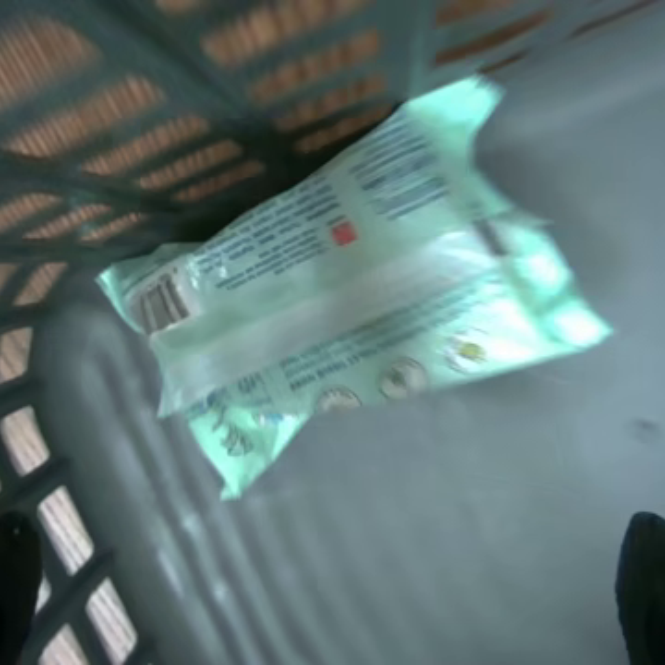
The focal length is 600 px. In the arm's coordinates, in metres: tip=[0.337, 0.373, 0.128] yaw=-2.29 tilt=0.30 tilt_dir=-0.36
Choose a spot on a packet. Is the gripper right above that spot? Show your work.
Packet: pixel (377, 292)
Going straight down, the gripper lands at: (343, 416)
Error right in the picture ≈ 0.008 m
Error up in the picture ≈ 0.033 m
Picture right, in the arm's axes = (cos(yaw), sin(yaw)) = (cos(-2.29), sin(-2.29)) = (-0.659, -0.752)
Picture up, in the arm's axes = (-sin(yaw), cos(yaw)) = (0.752, -0.659)
Move = error right × picture right + error up × picture up = 0.008 × (-0.659, -0.752) + 0.033 × (0.752, -0.659) = (0.020, -0.028) m
New position = tip + move = (0.337, 0.373) + (0.020, -0.028) = (0.357, 0.345) m
Length of the move = √(0.020² + (-0.028)²) = 0.034 m
Lined up (within 0.02 m)? 0.034 ≥ 0.02, so no
